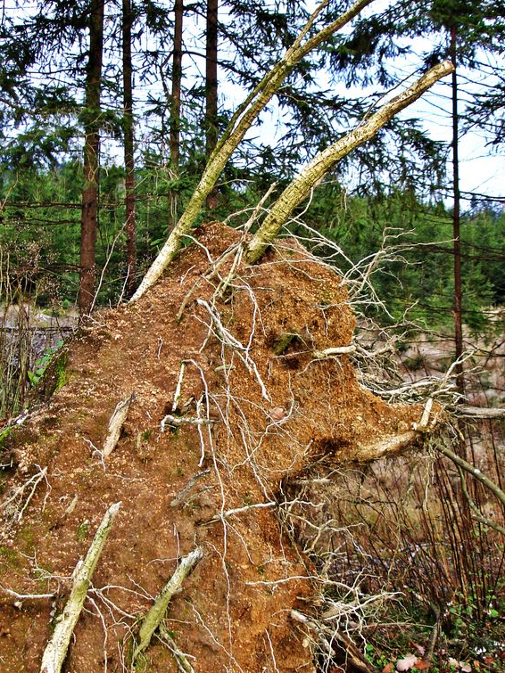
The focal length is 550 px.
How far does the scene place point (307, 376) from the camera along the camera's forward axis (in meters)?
3.54

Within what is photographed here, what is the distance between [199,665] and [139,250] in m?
7.07

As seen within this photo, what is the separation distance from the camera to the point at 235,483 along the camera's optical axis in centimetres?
288

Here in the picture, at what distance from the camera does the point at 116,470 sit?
105 inches

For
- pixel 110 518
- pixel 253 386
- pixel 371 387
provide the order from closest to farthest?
pixel 110 518
pixel 253 386
pixel 371 387

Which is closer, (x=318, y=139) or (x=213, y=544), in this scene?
(x=213, y=544)

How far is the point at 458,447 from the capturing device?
5.67 meters

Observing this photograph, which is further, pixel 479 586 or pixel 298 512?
pixel 479 586

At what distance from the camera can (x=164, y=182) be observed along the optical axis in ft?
19.0

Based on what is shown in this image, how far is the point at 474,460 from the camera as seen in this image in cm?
528

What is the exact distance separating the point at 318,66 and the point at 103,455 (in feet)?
22.7

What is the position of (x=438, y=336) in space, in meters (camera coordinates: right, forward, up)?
(2.77, 8.18, 0.00)

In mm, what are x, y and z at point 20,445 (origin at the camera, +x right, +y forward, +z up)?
(-1134, 2741, -534)

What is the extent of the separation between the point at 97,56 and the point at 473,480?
7643mm

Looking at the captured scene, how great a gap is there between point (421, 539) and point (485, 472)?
124 cm

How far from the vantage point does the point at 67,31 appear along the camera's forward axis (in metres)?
8.50

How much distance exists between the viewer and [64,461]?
8.72ft

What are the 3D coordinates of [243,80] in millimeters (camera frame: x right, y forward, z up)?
(-140, 8408, 3886)

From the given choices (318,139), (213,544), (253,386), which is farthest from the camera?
(318,139)

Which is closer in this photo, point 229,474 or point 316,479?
point 229,474

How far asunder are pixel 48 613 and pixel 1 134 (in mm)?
7701

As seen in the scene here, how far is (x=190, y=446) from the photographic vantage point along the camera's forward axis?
286 cm

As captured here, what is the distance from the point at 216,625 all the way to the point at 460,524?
12.7 feet
